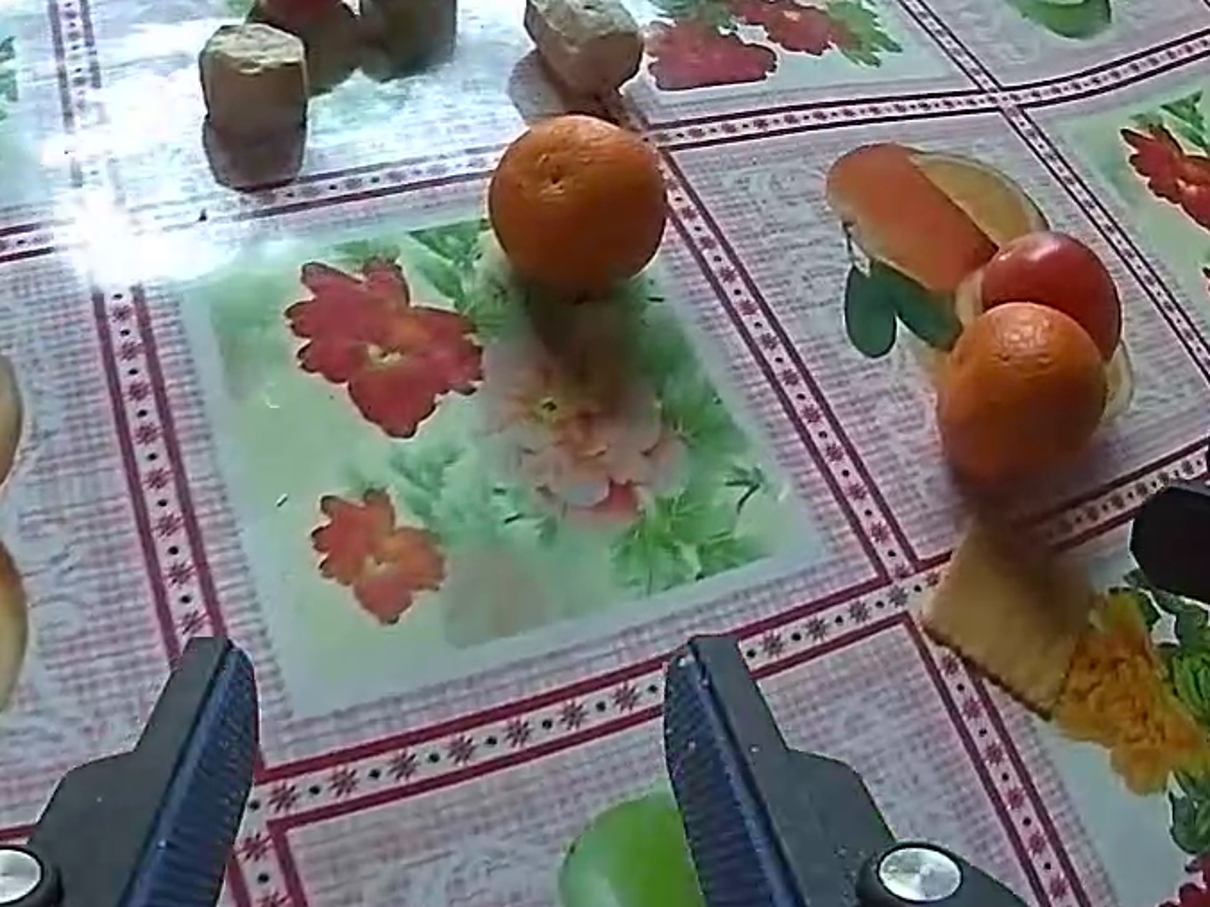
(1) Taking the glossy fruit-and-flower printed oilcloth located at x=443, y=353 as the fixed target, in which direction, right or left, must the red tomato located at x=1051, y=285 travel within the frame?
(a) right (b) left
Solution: b
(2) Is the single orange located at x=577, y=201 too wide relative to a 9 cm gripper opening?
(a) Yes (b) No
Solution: b
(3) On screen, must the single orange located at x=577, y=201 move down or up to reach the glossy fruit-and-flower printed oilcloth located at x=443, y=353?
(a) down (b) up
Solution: a
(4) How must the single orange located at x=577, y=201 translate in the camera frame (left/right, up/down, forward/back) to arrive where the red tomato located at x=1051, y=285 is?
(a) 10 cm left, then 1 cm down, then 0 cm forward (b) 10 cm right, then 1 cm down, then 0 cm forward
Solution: b
